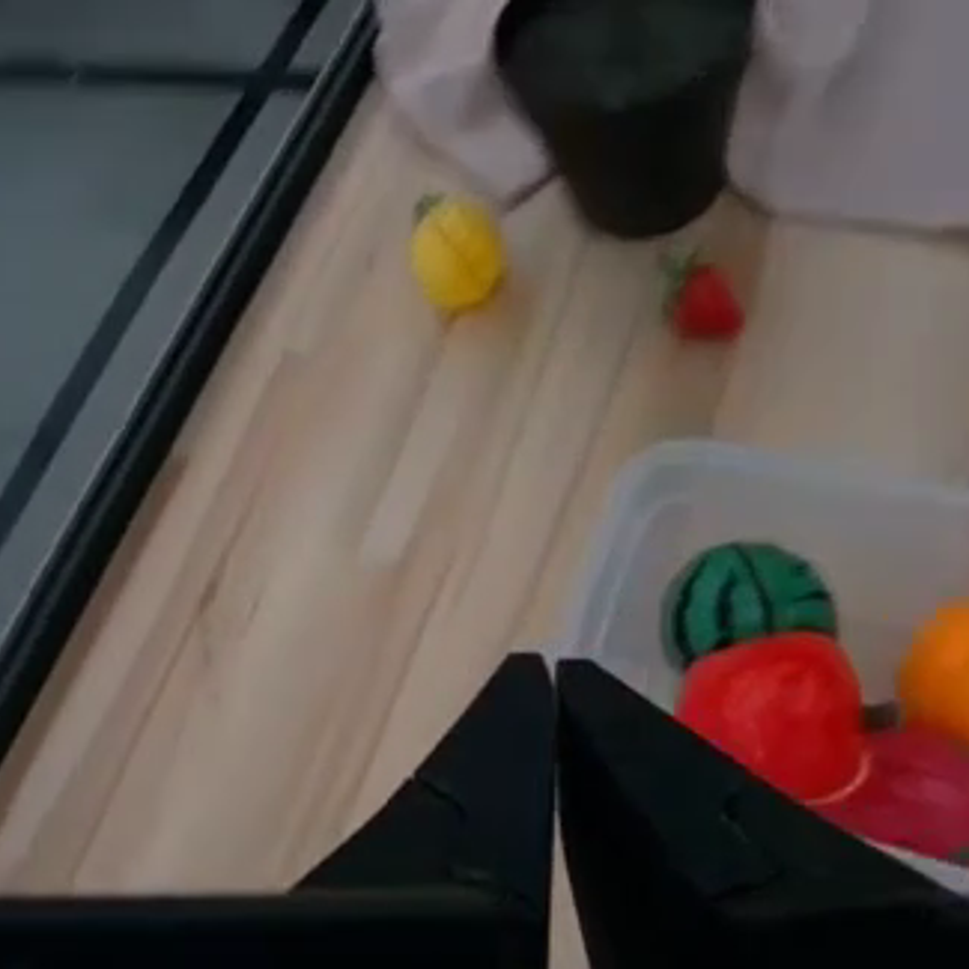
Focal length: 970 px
If this photo were mirrored horizontally, which would appear on the right, the yellow fruit at pixel (x=454, y=234) or the strawberry at pixel (x=702, y=302)?
Answer:
the yellow fruit
If this photo were rotated 180 degrees, which would then sit nearer the top edge, the green striped ball at pixel (x=746, y=594) or the yellow fruit at pixel (x=454, y=234)?
Answer:
the green striped ball
Using only one horizontal arrow key, which one, right or left, walks a crosshair from the green striped ball at pixel (x=746, y=594) onto the yellow fruit at pixel (x=454, y=234)?
Answer:
left
With y measured upward from the image's bottom edge, which of the green striped ball at pixel (x=746, y=594) or the yellow fruit at pixel (x=454, y=234) comes first when sorting by y descending?
Answer:
the yellow fruit
